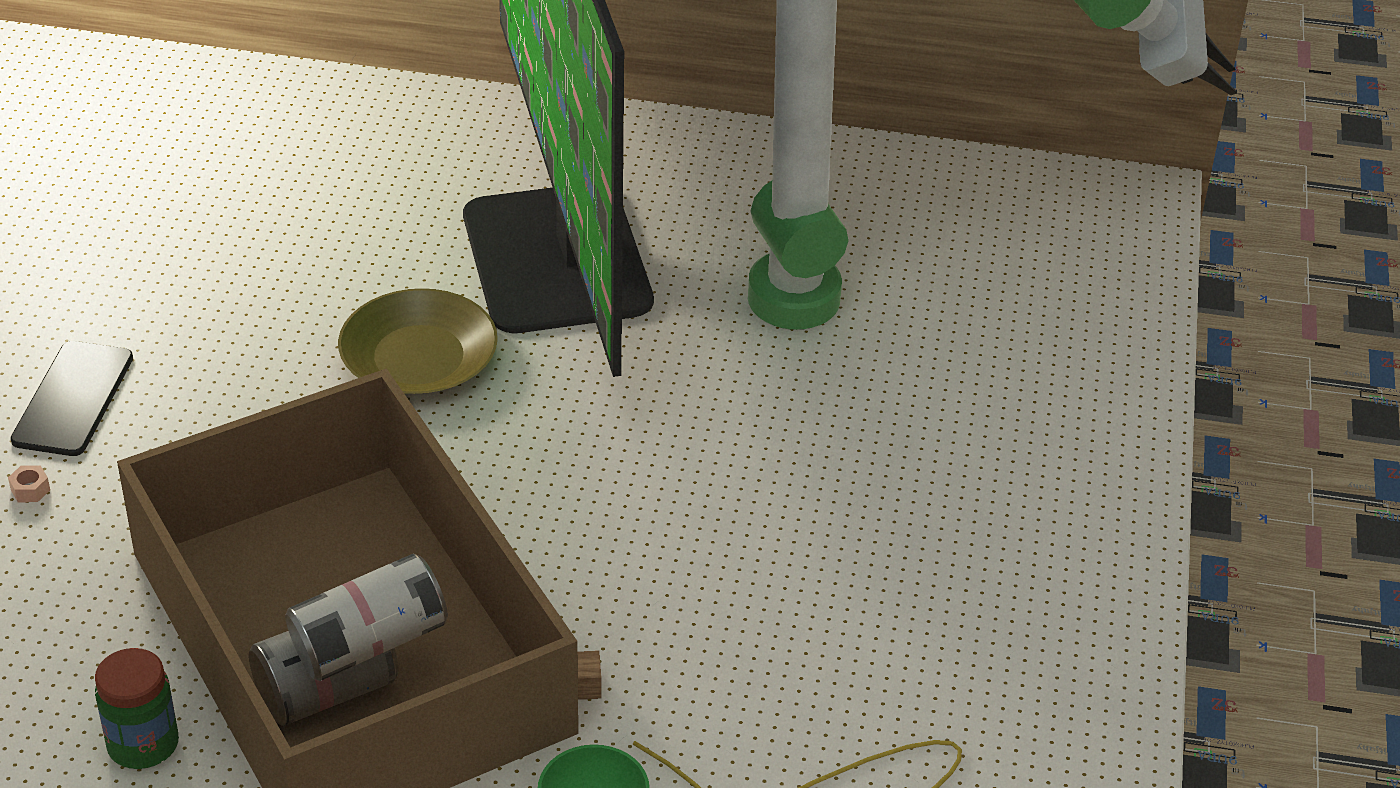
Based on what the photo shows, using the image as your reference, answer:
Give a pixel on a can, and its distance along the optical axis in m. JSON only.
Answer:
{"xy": [366, 616], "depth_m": 2.011}

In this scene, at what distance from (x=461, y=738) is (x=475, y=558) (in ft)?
0.67

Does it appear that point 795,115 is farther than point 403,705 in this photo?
Yes

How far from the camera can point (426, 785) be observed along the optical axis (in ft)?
6.67

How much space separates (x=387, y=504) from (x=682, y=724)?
378mm

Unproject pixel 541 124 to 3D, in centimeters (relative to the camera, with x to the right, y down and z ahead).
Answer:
(-16.3, -27.7, 250.5)

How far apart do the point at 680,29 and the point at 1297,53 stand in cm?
208.0

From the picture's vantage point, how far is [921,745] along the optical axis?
6.877ft

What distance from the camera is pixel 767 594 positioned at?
2.22 meters

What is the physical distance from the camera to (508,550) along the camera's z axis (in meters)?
2.09

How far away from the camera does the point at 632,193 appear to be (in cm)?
265.1

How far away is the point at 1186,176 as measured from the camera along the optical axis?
8.864ft

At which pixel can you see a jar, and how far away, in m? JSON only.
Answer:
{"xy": [136, 708], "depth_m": 2.004}

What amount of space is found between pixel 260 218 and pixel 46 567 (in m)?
0.53

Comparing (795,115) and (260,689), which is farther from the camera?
(795,115)

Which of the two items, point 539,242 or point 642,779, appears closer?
point 642,779

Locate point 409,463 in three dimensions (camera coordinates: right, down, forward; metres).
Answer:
(-0.269, 0.064, 2.259)

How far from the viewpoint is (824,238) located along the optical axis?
242.6 cm

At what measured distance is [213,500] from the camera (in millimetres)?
2234
